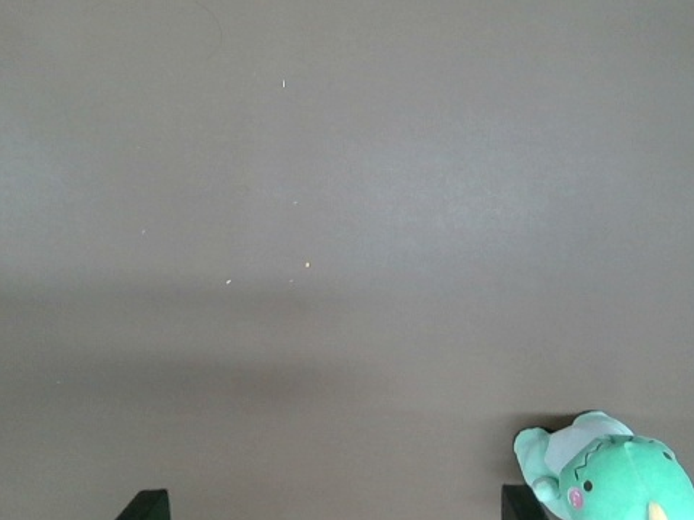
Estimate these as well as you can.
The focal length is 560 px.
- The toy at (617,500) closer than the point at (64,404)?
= Yes
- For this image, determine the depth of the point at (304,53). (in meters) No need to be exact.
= 0.56
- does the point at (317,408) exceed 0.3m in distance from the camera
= Yes
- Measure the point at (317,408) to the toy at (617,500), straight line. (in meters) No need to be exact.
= 0.29
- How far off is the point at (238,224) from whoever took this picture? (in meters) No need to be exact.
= 0.57
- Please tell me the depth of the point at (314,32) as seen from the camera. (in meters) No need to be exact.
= 0.56
